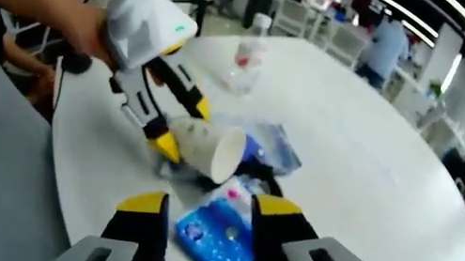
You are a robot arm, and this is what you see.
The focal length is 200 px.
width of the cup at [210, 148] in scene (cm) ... 5.5
